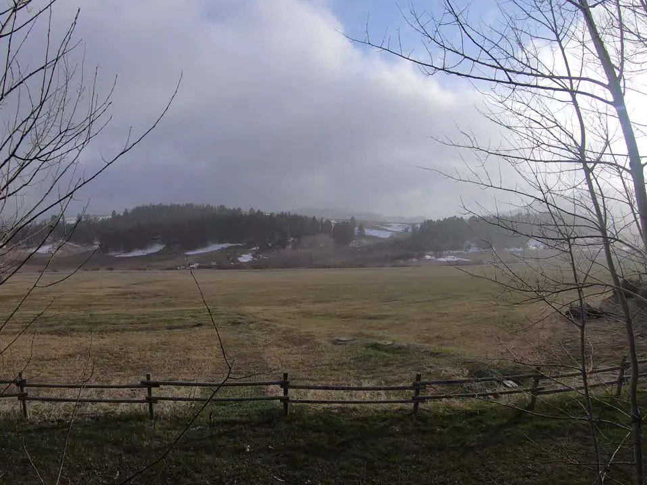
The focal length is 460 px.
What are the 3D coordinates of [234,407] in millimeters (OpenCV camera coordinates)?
(-2450, 4551, 12490)

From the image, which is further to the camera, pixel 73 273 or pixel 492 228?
pixel 492 228

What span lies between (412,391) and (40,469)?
36.2 ft

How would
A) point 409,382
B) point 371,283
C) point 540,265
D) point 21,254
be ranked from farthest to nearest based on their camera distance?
point 371,283 > point 409,382 > point 540,265 > point 21,254

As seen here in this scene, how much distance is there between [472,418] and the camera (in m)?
11.9

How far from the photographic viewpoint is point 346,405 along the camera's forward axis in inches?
507

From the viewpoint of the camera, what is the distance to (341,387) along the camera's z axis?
1215 cm

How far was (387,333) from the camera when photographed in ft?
104

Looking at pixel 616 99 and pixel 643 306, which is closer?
pixel 616 99

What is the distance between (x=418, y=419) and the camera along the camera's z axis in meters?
11.9

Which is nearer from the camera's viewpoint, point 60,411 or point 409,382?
point 60,411

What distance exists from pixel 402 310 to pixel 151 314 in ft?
72.4

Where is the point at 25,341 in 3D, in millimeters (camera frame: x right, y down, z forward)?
(-16603, 5505, 24484)

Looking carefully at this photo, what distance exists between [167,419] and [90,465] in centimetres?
251

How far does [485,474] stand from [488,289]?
46533 millimetres

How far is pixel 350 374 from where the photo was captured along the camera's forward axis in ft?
66.5

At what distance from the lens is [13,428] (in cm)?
1061

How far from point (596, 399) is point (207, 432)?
9.02m

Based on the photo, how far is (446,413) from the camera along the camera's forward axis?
482 inches

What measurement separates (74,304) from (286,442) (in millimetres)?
41770

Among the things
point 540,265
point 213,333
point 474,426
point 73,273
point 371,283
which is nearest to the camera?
point 73,273

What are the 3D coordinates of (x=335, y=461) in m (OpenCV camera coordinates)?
(0.25, 4.72, 9.95)

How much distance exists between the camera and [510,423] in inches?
460
